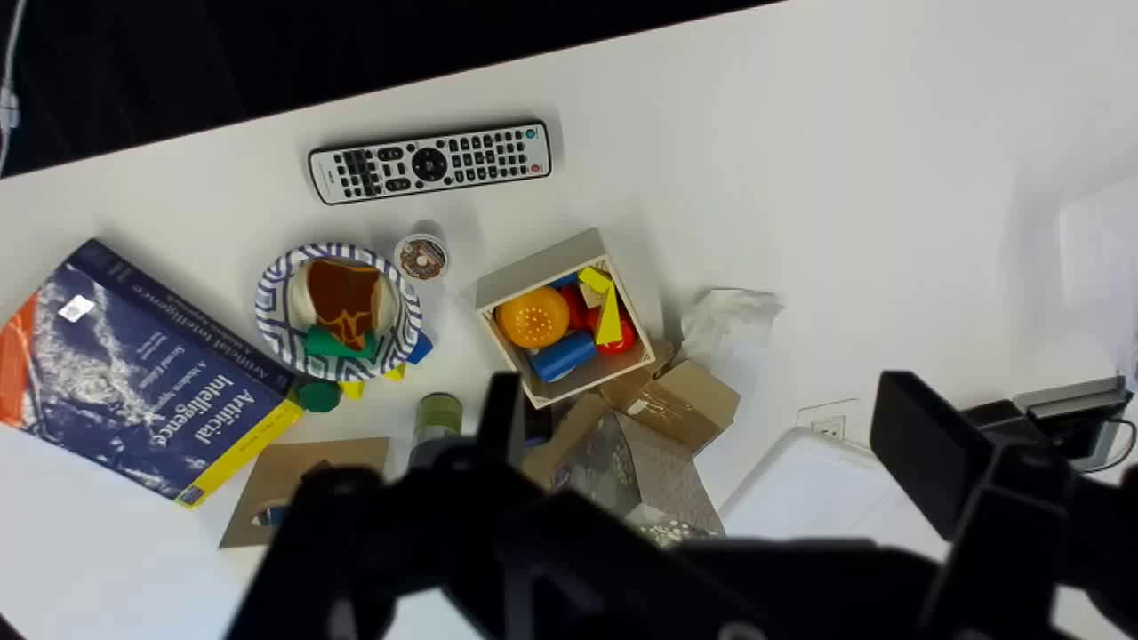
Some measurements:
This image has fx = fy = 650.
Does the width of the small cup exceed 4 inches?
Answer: no
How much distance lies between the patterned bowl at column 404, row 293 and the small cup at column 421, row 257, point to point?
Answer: about 1.6 inches
